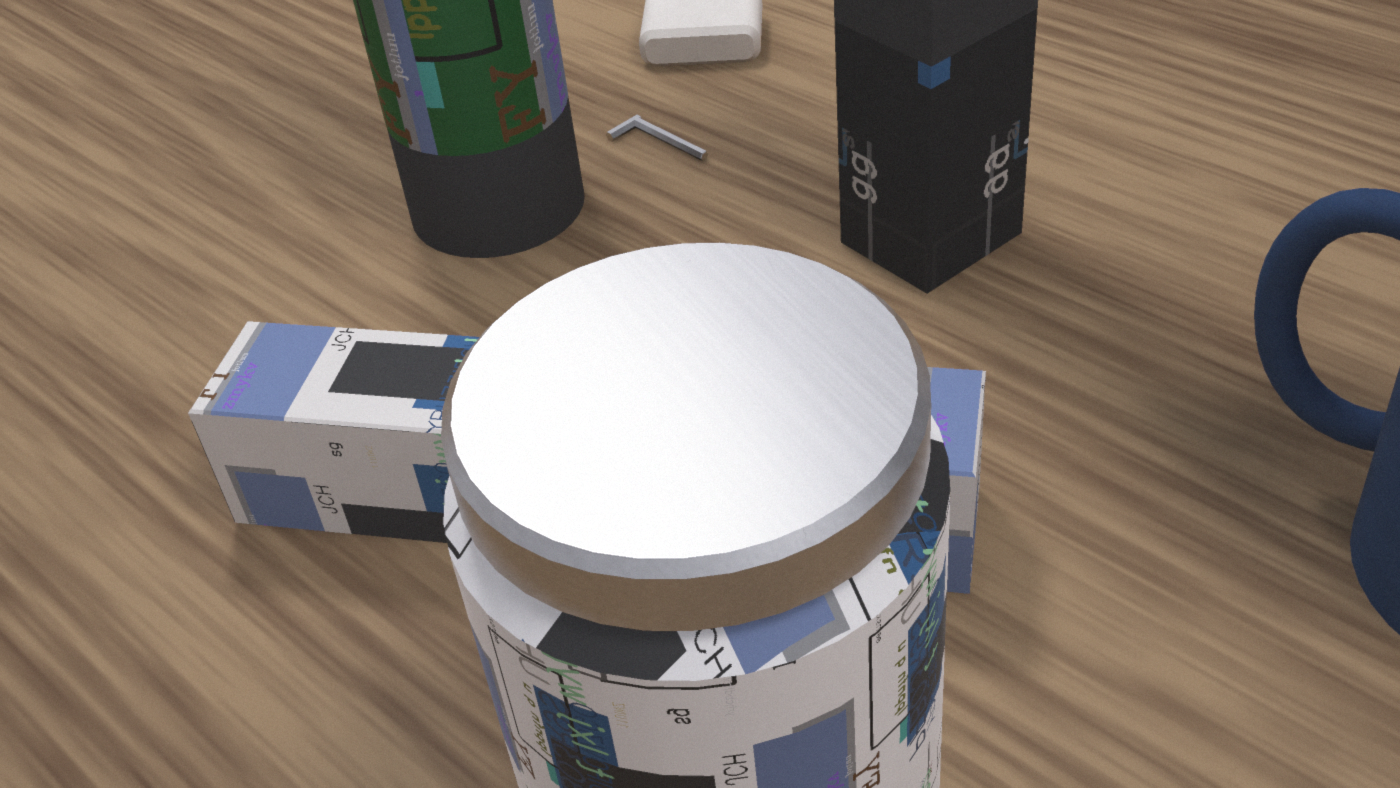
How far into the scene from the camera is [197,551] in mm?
408

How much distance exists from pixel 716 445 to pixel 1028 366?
23.6 centimetres

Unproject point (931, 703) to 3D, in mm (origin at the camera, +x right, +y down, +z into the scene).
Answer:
(39, 52, 254)

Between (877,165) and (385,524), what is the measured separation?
0.178 meters

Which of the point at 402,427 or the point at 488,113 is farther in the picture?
the point at 488,113

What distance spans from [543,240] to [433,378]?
0.401 ft

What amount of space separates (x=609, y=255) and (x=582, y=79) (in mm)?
114

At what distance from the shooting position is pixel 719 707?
21.6 centimetres

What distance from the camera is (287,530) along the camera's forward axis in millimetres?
411

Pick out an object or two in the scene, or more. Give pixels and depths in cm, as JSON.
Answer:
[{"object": "jar", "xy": [703, 527], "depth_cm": 20.6}]

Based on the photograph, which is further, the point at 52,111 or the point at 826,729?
the point at 52,111

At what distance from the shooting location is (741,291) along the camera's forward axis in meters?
0.243

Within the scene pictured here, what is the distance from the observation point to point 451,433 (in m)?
0.225

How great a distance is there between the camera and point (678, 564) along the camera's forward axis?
7.95 inches

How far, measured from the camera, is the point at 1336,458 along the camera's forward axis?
397 mm

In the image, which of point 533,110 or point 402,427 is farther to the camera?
point 533,110

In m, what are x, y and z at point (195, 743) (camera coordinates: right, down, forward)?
(-0.121, 0.084, 0.361)

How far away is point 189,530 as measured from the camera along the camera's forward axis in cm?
41.4
